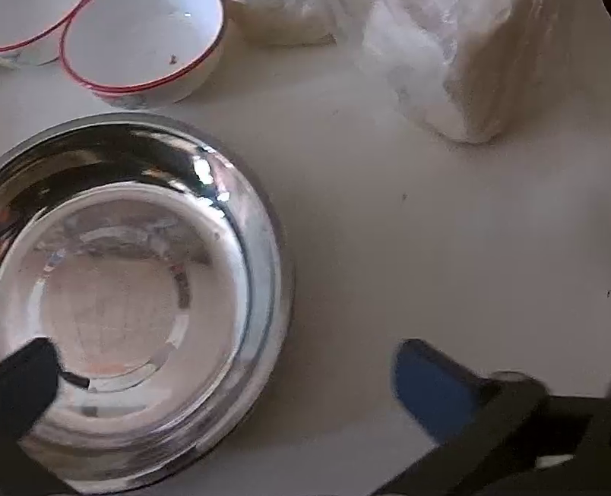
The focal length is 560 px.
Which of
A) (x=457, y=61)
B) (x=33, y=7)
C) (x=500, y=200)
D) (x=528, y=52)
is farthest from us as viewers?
(x=33, y=7)

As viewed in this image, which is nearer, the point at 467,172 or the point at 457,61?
the point at 457,61

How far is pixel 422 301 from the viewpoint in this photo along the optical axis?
236 mm

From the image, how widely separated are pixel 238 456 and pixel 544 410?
0.512 ft

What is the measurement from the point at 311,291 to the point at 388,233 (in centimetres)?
4.3

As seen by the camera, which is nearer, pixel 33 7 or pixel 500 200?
pixel 500 200

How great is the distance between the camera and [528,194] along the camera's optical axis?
253 millimetres

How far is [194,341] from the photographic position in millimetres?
221

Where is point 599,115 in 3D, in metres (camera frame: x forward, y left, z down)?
(0.267, -0.160, -0.067)

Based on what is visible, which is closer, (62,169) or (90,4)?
(62,169)

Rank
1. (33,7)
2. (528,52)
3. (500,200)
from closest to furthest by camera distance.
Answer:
(528,52)
(500,200)
(33,7)

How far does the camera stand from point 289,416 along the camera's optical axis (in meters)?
0.219

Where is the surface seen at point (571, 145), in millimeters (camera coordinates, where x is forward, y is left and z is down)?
(261, -137, -49)

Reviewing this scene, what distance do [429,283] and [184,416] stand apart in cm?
11.5

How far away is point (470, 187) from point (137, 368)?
16.8 cm

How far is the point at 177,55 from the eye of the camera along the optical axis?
28.7 centimetres

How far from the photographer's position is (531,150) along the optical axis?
0.262 metres

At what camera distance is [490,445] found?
0.072 meters

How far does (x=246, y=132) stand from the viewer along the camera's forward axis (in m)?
0.274

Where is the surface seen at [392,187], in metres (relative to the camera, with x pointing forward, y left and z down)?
(0.259, -0.041, -0.028)

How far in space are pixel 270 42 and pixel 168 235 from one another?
0.410ft

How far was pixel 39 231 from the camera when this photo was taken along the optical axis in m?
0.240

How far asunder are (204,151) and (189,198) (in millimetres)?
21
